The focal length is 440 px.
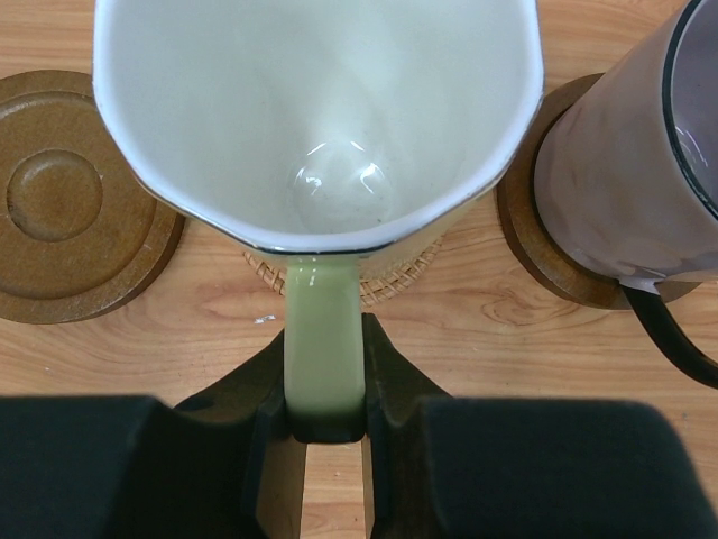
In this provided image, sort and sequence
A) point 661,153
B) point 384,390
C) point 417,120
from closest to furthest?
point 384,390, point 661,153, point 417,120

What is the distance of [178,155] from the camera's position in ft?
0.297

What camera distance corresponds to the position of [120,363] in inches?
7.46

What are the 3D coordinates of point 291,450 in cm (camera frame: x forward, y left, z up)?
(8.0, 1.2, -3.4)

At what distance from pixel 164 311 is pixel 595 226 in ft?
0.582

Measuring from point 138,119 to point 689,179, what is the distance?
0.419 feet

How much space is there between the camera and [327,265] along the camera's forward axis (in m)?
0.092

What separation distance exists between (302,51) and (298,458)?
11.0cm

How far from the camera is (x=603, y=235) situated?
154 mm

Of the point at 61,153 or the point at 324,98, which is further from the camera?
the point at 61,153

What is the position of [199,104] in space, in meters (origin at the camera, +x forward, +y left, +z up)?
(0.105, 0.038, 0.039)

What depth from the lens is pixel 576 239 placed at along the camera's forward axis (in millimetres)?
171

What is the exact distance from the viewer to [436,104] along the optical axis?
124 mm

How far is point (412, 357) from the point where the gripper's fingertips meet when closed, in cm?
6.0

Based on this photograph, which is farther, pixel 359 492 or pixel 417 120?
pixel 359 492

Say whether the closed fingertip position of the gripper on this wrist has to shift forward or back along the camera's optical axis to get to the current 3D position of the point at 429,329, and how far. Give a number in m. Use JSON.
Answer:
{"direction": "forward", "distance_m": 0.048}

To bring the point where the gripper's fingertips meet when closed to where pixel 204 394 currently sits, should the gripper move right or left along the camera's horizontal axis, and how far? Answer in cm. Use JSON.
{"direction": "left", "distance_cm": 2.1}

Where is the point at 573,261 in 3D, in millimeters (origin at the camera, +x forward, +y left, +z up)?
(192, -96, 2)

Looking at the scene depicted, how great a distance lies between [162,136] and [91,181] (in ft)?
0.419

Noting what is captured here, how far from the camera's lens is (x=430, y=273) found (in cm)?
19.9

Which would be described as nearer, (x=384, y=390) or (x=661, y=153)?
(x=384, y=390)

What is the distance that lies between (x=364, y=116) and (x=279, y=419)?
0.378 feet

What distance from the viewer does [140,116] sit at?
0.269 ft

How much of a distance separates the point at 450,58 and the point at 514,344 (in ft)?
0.437

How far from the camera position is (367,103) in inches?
5.84

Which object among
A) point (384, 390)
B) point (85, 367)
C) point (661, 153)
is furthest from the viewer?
point (85, 367)

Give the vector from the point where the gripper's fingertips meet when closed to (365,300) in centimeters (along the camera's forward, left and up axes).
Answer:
(4.1, -1.0, 0.5)
